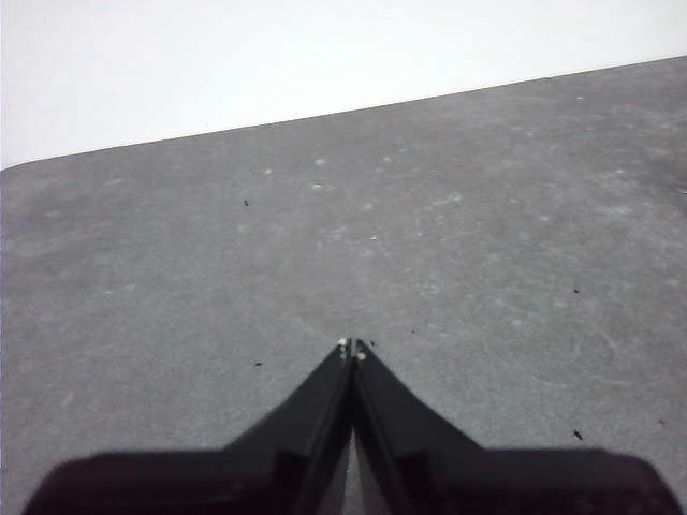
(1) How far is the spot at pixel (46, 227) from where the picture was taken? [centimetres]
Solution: Roughly 50.0 centimetres.
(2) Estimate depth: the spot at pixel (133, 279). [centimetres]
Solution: 40.2 centimetres, roughly.
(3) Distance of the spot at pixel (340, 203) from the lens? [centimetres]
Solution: Somewhere near 49.0 centimetres.
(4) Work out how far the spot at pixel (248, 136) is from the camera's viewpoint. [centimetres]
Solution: That's 69.4 centimetres.
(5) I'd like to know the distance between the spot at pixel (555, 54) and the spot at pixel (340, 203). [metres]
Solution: Around 0.520 metres.
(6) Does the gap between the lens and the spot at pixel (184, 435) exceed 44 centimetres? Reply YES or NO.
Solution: NO
